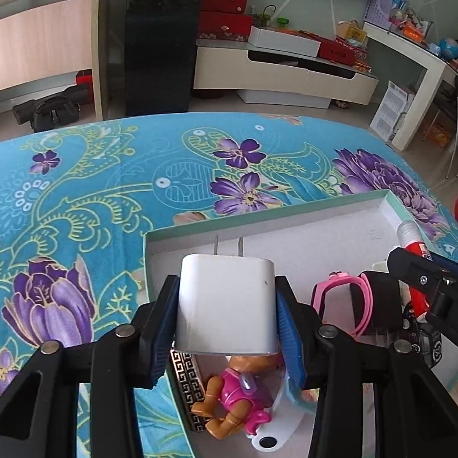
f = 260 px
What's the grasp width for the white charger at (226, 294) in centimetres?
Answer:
3.9 centimeters
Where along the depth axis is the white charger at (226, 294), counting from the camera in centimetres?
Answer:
9.9 centimeters
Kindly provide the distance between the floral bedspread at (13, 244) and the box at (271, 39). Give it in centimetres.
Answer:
142.6 centimeters
